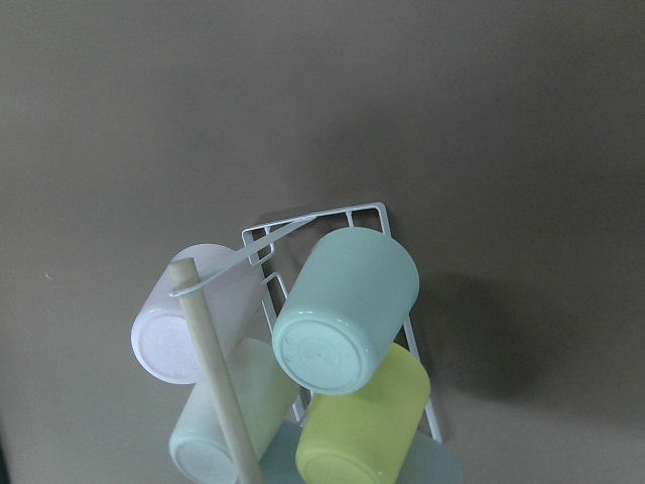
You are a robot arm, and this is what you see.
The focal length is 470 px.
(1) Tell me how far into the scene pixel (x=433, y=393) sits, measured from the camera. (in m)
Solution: 0.408
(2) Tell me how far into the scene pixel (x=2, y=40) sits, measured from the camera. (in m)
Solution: 0.490
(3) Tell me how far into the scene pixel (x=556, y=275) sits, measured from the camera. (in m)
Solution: 0.343
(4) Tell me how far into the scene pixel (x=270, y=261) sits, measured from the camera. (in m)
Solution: 0.437
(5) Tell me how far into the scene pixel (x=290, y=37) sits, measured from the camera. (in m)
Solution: 0.371
